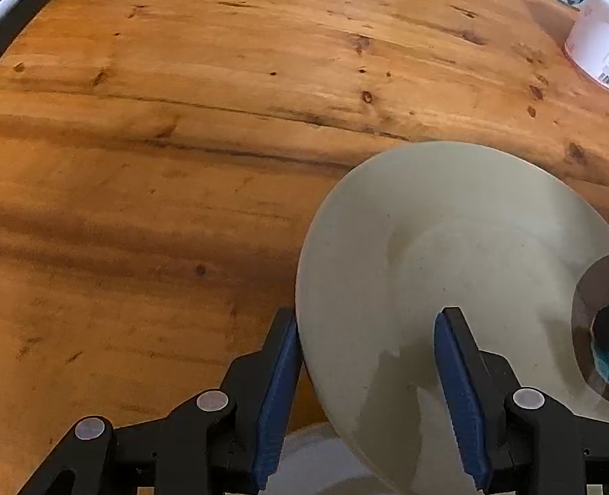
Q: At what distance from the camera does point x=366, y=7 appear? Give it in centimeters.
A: It's about 31.7 centimeters away.
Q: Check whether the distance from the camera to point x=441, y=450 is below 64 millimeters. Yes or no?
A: no
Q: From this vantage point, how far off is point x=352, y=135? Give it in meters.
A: Depth: 0.239 meters.
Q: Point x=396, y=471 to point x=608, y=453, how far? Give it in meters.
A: roughly 0.061 meters
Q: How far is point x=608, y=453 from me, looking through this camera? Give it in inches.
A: About 2.3 inches from the camera.
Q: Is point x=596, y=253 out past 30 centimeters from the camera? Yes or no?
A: no
